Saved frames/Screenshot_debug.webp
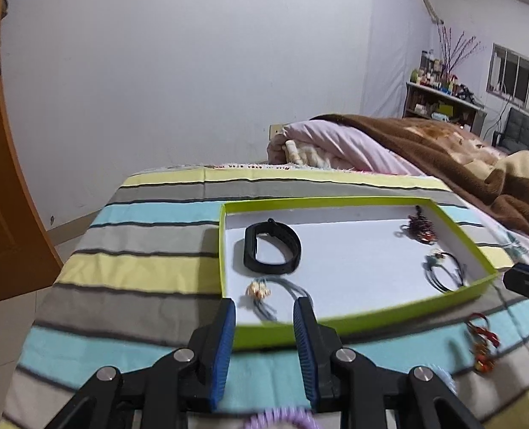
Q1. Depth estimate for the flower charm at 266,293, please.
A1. around 19.9 centimeters

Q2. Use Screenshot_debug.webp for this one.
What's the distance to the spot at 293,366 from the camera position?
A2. around 15.8 centimeters

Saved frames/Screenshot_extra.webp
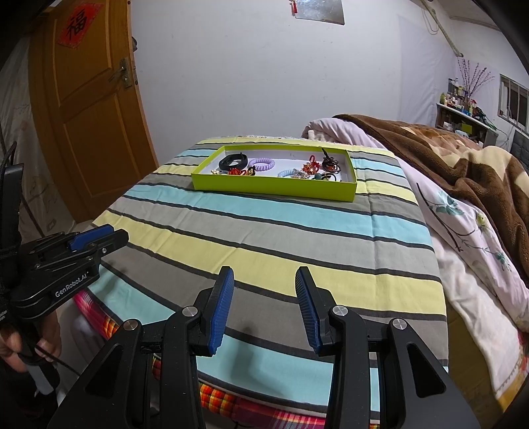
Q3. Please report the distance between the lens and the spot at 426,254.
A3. around 19.6 centimeters

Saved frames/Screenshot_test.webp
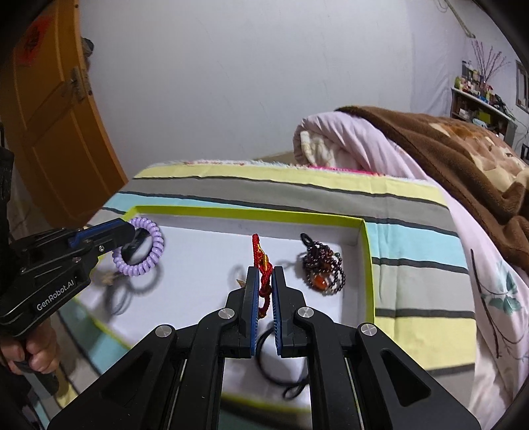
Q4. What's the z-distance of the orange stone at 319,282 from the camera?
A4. around 15.2 centimeters

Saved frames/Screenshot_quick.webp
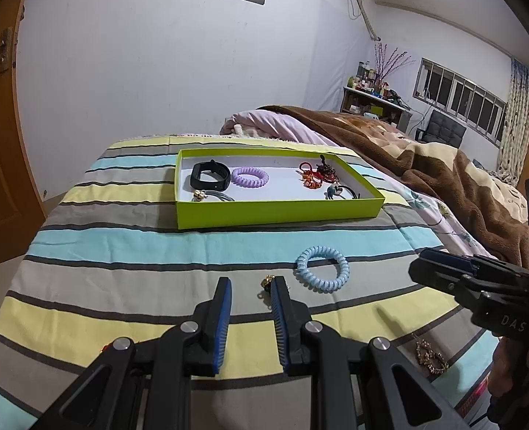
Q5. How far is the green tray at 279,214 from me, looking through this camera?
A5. around 24.5 centimeters

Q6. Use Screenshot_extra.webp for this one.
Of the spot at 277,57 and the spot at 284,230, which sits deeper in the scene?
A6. the spot at 277,57

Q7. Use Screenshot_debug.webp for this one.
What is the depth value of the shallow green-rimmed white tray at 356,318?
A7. around 16.0 centimeters

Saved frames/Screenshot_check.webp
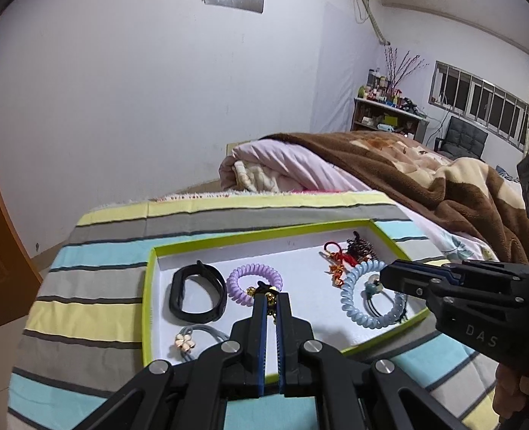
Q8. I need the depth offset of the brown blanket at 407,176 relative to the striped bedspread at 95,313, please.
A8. around 41.8 centimeters

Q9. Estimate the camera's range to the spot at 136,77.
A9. around 82.1 centimeters

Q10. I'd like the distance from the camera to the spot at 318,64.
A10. around 151.3 centimeters

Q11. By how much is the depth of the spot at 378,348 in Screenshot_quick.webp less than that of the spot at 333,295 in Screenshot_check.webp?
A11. 16.0 centimeters

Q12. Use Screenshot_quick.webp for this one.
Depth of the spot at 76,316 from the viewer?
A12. around 11.9 centimeters

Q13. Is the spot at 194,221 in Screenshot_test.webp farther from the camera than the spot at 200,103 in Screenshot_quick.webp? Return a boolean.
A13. false

